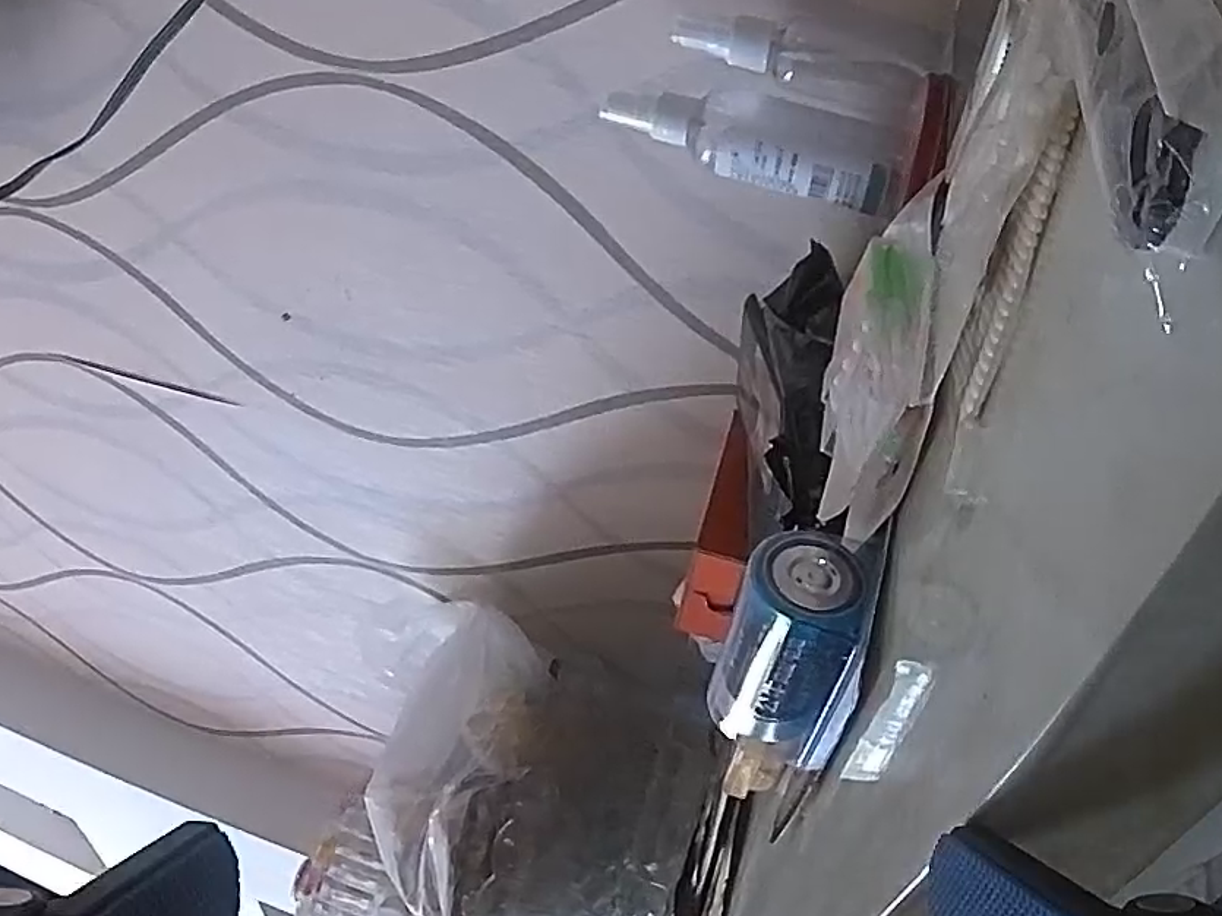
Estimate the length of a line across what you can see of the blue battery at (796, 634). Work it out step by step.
Physical size ≈ 6.4 cm
Edges: (762, 742), (828, 536)
Size in the image = sqrt((828 - 762)^2 + (742 - 536)^2) = 216 px
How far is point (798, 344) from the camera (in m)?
0.416
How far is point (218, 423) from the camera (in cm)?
76.4
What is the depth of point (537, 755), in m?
0.676
